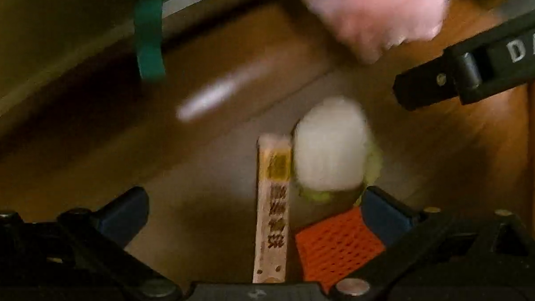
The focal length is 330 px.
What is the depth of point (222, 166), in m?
0.27
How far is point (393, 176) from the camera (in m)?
0.29
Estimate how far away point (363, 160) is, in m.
0.28
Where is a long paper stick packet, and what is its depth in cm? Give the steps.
Location: (272, 210)
Edges: (256, 208), (288, 209)
Apparent size = sqrt((288 - 256)**2 + (209 - 208)**2) = 32 px
Real size ~ 2.7 cm
Distance from the camera = focal length * real size / apparent size = 330 * 2.7 / 32 = 27.8 cm
